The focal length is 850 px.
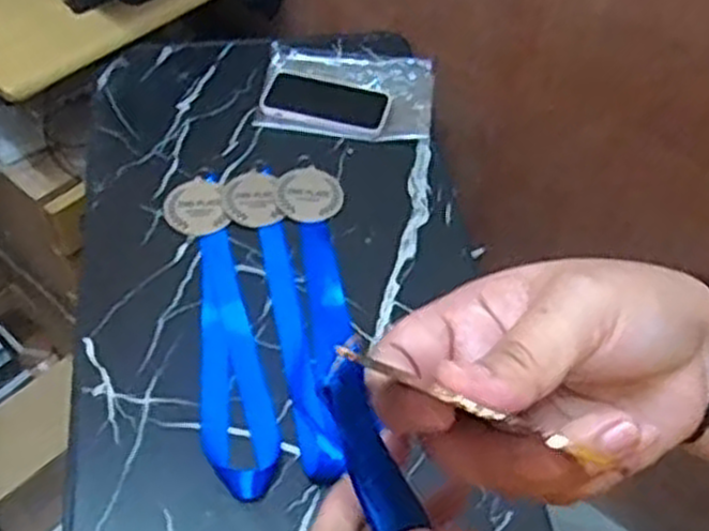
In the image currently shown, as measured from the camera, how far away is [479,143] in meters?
1.183

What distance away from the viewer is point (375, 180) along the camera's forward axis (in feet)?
3.152

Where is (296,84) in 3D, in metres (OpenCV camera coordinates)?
(-0.073, -0.226, 1.058)

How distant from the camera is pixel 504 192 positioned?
3.935ft

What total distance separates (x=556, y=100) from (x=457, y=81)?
0.143 meters

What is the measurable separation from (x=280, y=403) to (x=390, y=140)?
1.234ft

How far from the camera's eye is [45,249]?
1.252 meters

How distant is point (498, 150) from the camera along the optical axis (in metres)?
1.169

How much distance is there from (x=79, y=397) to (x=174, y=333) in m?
0.104

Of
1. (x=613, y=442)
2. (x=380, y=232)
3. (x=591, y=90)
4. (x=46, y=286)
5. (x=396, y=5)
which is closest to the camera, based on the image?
(x=613, y=442)

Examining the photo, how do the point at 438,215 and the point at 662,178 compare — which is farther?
the point at 662,178

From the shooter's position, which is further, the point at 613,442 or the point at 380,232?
the point at 380,232

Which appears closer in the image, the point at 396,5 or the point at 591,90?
the point at 591,90

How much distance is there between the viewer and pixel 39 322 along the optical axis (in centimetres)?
151.6

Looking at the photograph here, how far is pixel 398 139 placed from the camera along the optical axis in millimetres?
1006

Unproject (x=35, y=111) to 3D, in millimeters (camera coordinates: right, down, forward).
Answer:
(-464, -224, 1233)

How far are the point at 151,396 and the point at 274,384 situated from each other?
113 mm

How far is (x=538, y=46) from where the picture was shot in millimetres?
1043

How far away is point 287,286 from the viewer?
865 millimetres

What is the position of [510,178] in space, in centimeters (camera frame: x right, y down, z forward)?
(21.6, -12.1, 118.2)

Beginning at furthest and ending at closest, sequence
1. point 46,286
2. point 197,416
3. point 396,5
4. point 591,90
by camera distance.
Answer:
point 46,286 → point 396,5 → point 591,90 → point 197,416

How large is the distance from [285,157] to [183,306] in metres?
0.241

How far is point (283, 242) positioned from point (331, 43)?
13.35 inches
